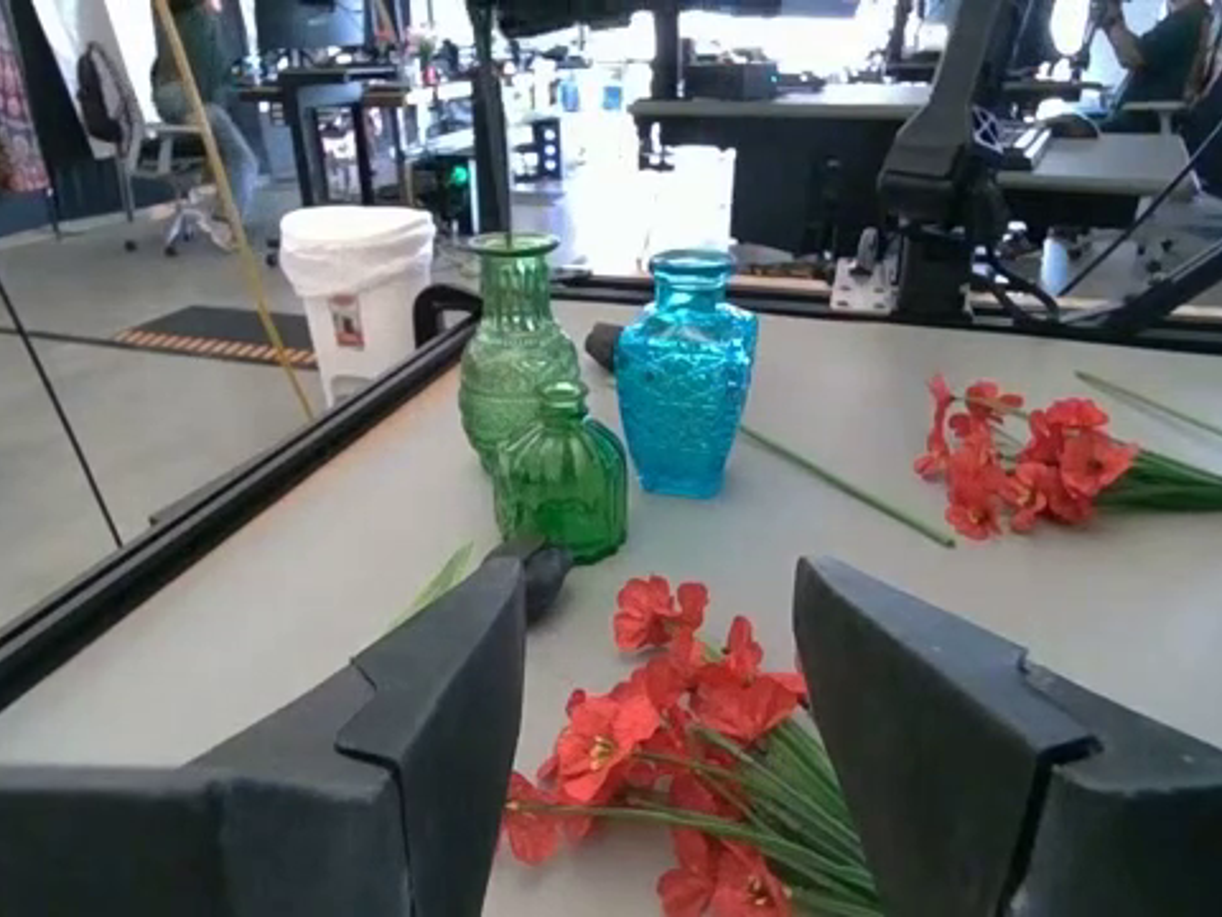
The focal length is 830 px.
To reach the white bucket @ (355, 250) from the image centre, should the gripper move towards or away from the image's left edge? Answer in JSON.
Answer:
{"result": "towards"}
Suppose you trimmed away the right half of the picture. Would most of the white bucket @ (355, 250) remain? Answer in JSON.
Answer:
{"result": "yes"}
